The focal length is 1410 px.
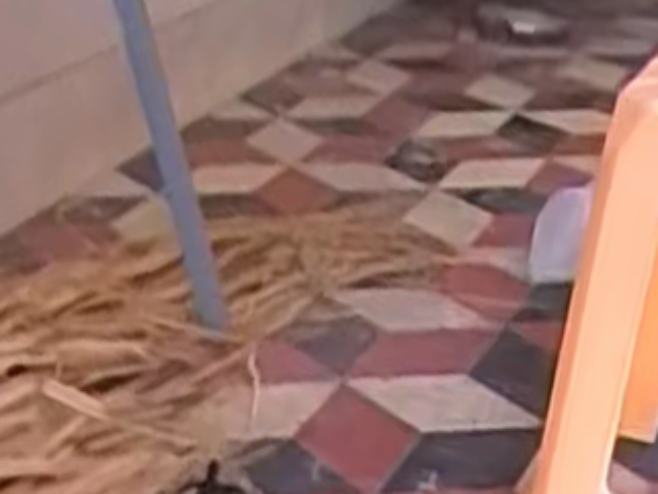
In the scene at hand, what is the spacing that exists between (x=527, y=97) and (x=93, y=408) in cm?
108.5

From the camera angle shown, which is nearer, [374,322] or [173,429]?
[173,429]

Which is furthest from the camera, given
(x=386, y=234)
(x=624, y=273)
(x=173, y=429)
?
(x=386, y=234)

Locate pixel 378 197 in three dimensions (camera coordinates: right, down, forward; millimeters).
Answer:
(66, -66, 1914)

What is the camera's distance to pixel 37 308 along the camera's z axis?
1585 millimetres

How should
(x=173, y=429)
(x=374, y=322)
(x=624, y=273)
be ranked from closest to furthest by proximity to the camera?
1. (x=624, y=273)
2. (x=173, y=429)
3. (x=374, y=322)

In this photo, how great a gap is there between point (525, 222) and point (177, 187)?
461 millimetres

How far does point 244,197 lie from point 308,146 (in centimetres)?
21.7

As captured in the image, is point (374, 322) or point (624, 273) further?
point (374, 322)

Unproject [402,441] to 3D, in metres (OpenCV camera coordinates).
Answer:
(0.075, 0.198, 1.426)

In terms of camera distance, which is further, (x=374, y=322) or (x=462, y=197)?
(x=462, y=197)

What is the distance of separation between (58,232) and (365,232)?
1.326 ft

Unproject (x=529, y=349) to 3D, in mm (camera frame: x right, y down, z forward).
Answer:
(222, 113, 1561)

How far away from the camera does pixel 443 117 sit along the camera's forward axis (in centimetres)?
227.9

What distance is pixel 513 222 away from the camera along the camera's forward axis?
185.0cm

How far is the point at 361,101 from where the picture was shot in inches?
86.38

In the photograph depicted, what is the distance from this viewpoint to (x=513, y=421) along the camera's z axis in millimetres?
1441

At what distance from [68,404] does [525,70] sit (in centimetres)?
116.0

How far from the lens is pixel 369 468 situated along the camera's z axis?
4.494 ft

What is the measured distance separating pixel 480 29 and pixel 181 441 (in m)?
1.170

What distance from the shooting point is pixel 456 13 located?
2.605 meters

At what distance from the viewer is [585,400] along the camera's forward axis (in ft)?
4.423

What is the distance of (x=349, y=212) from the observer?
186.8 cm
